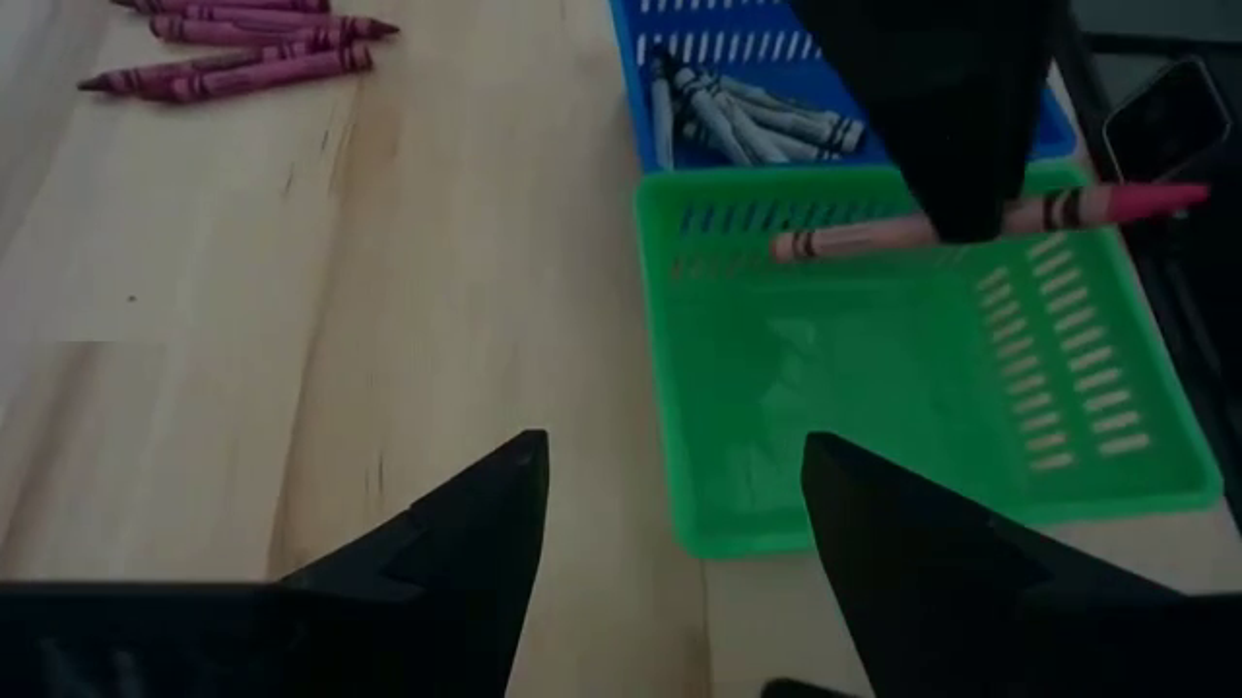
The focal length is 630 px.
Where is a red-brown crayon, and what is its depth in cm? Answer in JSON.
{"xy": [214, 86], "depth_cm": 25.7}
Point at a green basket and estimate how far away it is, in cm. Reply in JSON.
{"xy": [973, 357], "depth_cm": 23.9}
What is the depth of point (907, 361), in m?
0.237
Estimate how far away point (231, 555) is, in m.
0.192
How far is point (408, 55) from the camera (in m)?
0.279
